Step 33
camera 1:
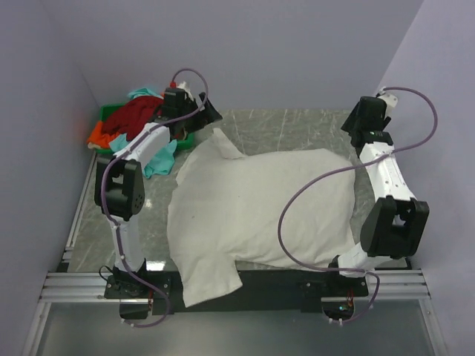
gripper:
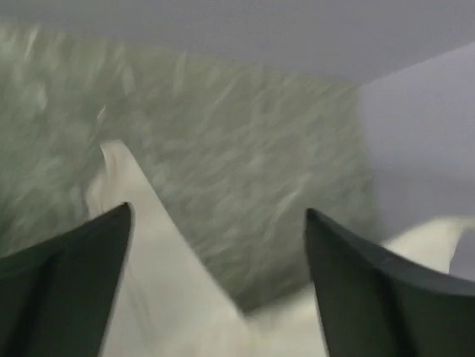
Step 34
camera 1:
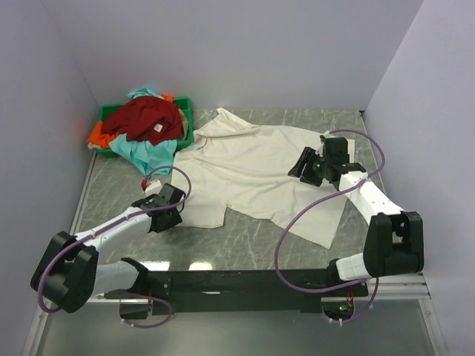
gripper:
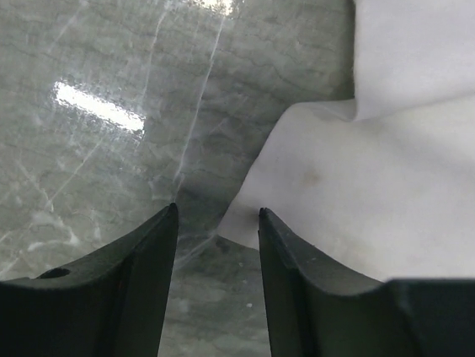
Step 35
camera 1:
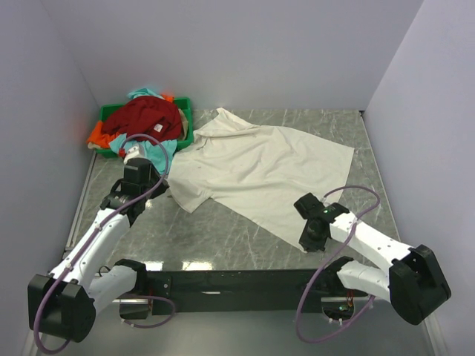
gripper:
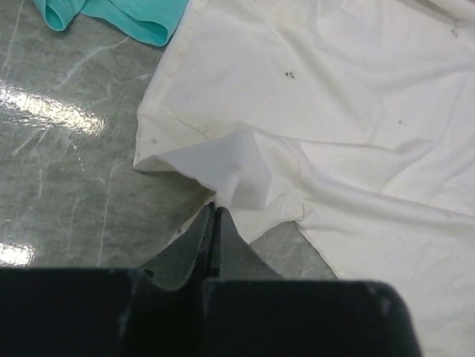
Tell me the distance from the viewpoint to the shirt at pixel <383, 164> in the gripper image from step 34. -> 153 millimeters
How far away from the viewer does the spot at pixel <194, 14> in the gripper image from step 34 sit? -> 124 millimeters
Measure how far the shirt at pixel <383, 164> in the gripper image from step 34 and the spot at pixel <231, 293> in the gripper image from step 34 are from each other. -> 98 millimeters
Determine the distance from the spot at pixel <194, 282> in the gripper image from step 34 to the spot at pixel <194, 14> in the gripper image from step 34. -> 123 millimeters
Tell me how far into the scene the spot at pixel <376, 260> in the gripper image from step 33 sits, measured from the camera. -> 88 millimeters
